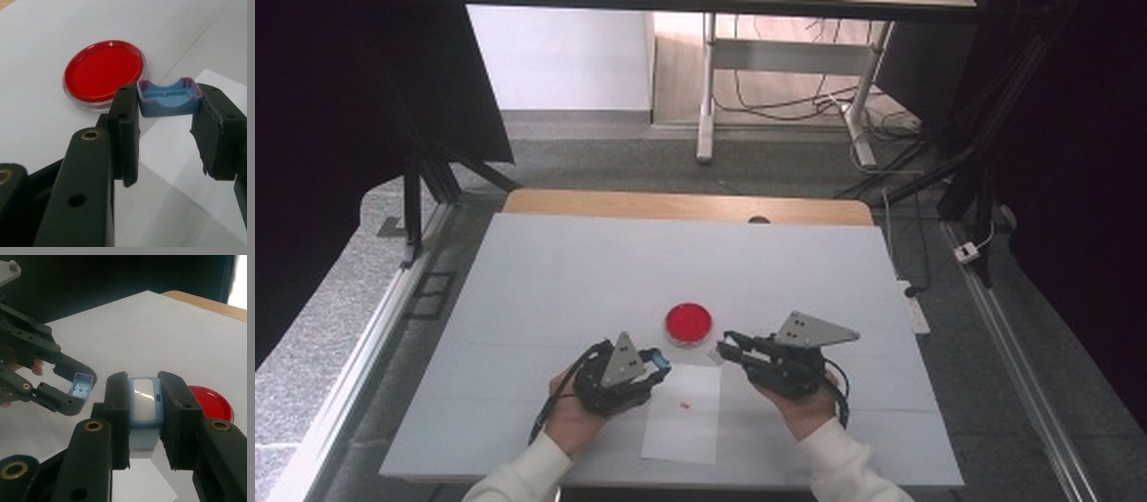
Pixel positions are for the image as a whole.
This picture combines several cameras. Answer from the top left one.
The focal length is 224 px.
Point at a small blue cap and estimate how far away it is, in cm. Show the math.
Position in the image: (165, 101)
Endpoints: (139, 99), (201, 95)
Apparent size = sqrt((201 - 139)**2 + (99 - 95)**2) = 62 px
True size ~ 2.4 cm
Depth = focal length * true size / apparent size = 224 * 2.4 / 62 = 8.7 cm
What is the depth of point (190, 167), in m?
0.158
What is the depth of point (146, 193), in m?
0.153
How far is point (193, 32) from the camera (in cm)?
23.5
